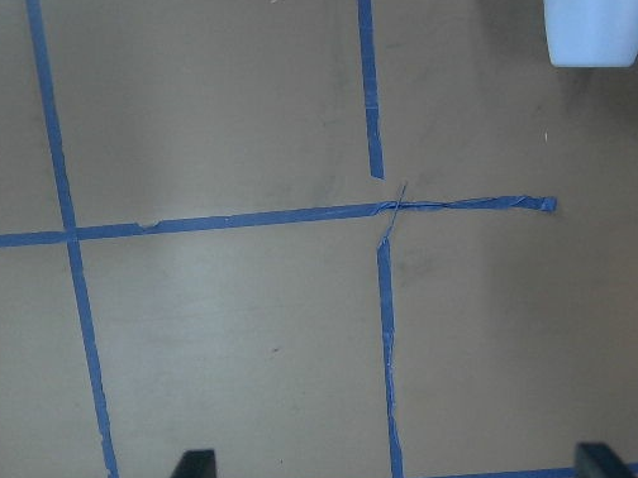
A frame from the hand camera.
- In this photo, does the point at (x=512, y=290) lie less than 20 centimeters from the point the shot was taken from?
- no
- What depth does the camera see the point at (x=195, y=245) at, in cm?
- 46.9 centimeters
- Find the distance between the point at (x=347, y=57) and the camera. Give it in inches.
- 17.2 inches
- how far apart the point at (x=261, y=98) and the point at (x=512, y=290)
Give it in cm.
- 24.5 centimeters
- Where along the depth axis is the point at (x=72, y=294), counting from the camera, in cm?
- 48.2 centimeters
